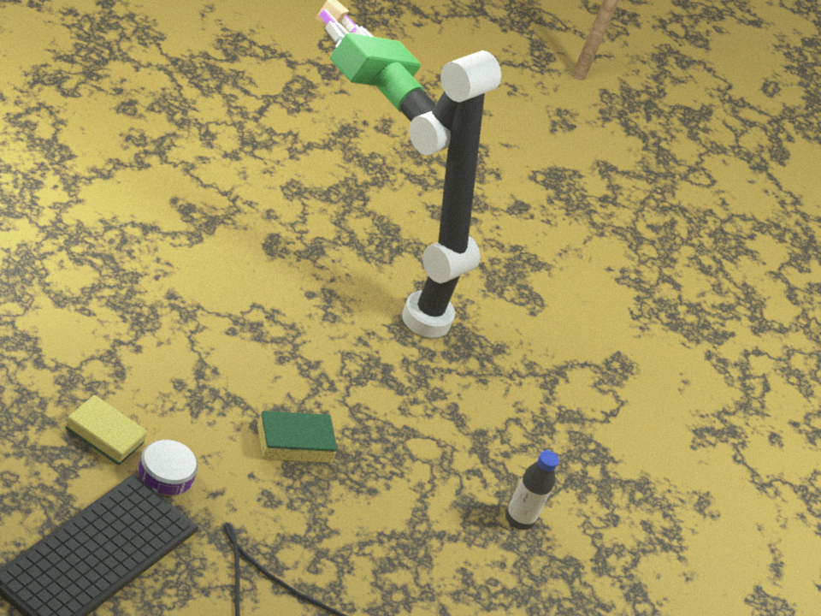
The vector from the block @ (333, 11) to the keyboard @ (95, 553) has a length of 100 centimetres.
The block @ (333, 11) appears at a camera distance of 356 centimetres.
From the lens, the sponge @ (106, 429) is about 325 centimetres away.
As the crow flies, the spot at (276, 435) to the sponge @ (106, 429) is 26 centimetres.
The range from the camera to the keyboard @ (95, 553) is 309 centimetres.
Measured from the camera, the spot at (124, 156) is 373 centimetres away.
